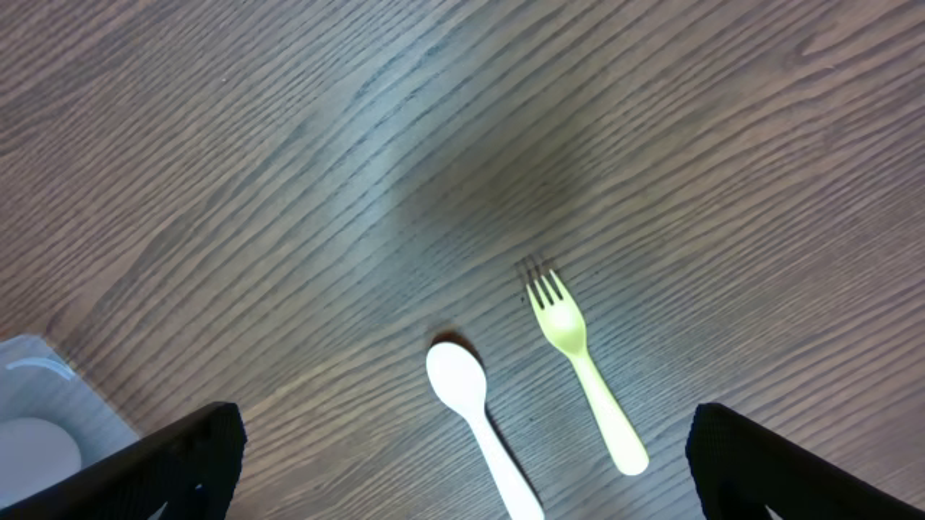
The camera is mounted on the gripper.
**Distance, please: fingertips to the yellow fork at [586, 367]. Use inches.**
8.4 in.

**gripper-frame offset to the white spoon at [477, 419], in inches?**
Right by 0.4 in, then down by 5.9 in, then forward by 6.3 in.

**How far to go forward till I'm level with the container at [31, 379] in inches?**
6.5 in.

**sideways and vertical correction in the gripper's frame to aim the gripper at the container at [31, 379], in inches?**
Left by 10.9 in, then down by 4.9 in.

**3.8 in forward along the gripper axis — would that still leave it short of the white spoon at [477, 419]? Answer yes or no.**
Yes.

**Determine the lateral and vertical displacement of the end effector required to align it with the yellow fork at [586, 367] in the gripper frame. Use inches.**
Right by 3.1 in, then down by 4.4 in.

